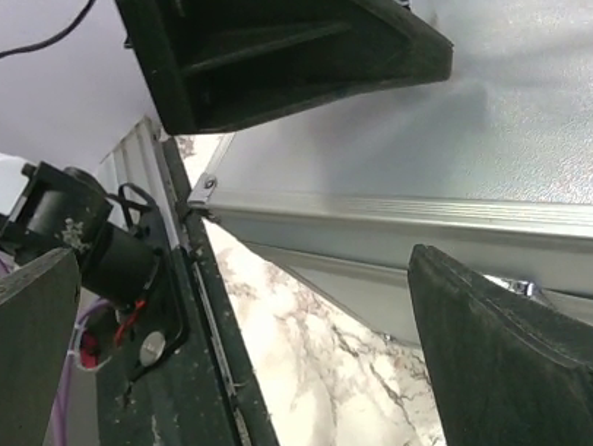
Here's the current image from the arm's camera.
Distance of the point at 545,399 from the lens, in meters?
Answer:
0.080 meters.
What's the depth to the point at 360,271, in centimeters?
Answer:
21.8 centimeters.
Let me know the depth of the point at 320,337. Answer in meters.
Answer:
0.377 meters.
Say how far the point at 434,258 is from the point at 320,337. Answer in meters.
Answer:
0.253 meters.
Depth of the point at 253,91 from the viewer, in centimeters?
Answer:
17.2 centimeters.
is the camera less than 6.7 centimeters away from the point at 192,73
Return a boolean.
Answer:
False
